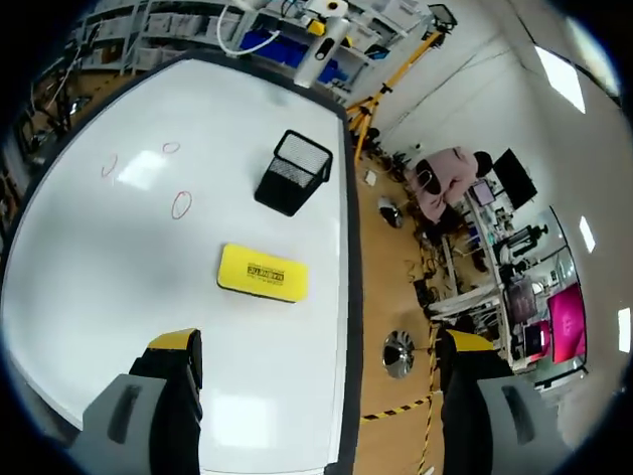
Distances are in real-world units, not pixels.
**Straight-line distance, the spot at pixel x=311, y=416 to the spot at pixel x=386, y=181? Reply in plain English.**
It's about 2.42 metres.

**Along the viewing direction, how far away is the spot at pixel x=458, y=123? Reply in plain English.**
2.08 metres, roughly.

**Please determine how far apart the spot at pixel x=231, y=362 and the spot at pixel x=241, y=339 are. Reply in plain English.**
0.03 metres or so.

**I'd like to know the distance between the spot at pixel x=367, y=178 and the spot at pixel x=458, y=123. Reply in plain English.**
approx 1.69 metres

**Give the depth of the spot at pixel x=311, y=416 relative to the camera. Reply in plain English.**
I'd say 0.20 metres.

